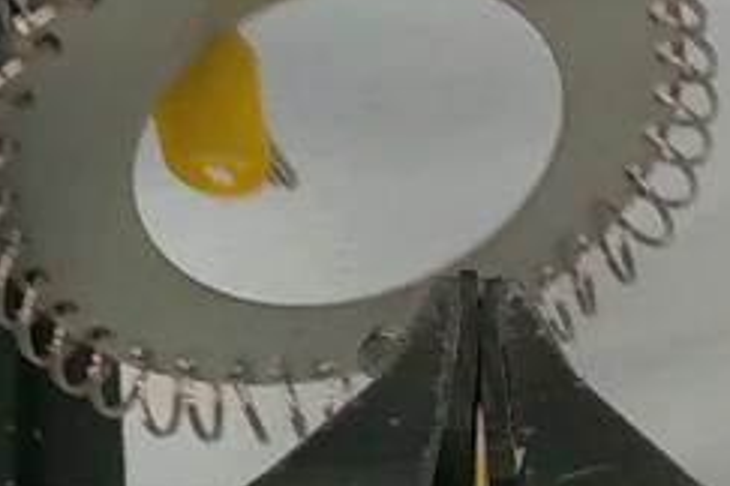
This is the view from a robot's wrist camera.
The width of the yellow key @ [214, 133] is 0.7 inches.
